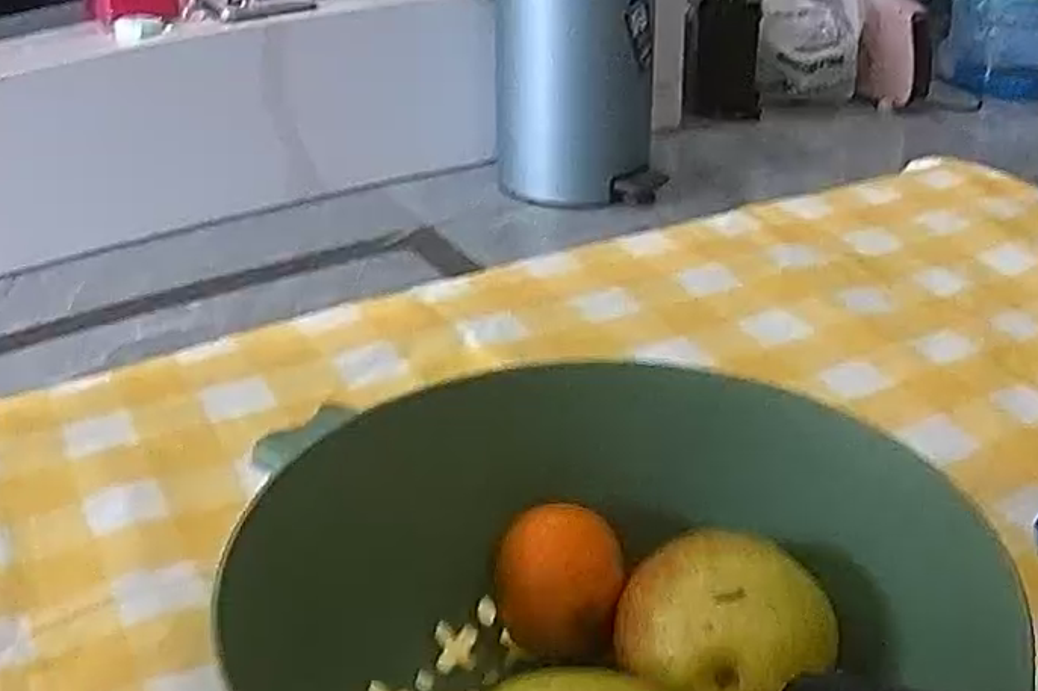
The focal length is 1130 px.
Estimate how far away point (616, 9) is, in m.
1.545
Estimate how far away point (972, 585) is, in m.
0.267
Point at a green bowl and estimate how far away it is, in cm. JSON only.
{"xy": [357, 563], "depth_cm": 31.8}
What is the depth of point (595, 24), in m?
1.551
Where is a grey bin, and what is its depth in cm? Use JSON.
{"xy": [575, 2], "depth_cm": 153.3}
